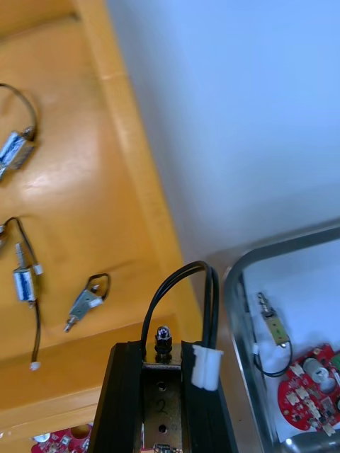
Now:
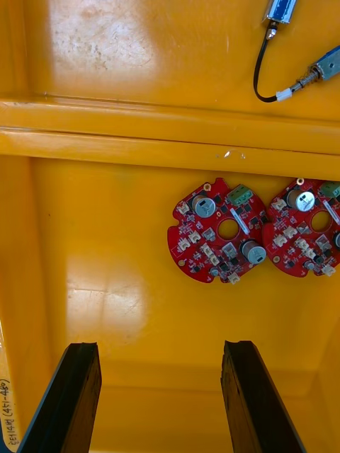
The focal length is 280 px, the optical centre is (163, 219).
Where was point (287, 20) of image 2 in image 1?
[33, 297]
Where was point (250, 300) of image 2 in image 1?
out of view
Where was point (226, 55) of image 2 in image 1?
[14, 319]
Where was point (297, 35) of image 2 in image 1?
[54, 290]
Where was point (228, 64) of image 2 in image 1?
[19, 323]
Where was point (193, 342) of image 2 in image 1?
out of view
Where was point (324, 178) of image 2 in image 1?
[77, 425]
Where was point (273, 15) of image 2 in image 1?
[22, 298]
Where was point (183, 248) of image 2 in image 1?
out of view
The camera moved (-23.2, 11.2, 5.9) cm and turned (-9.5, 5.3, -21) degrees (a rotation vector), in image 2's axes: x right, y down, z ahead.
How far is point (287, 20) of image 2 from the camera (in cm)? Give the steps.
Match in image 1: (33, 297)
Lens distortion: small
With the camera's turn undone = (33, 297) rotated by (9.5, -5.3, 21) degrees = (-9, 195)
Disparity in x = -9 - 287 = -296 px
Pixels from centre = -9 - 163 = -172 px
Depth = (focal length * move right - pixels from centre * move ahead) / disparity = (280 * (-23.2) - (-172) * 5.9) / (-296) = (-6496 - (-1014.8)) / (-296) = -5481.2 / (-296) = 18.5 cm
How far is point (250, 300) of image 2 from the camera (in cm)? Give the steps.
Match in image 1: out of view, so can't triangulate
Depth by eye: about 27.7 cm
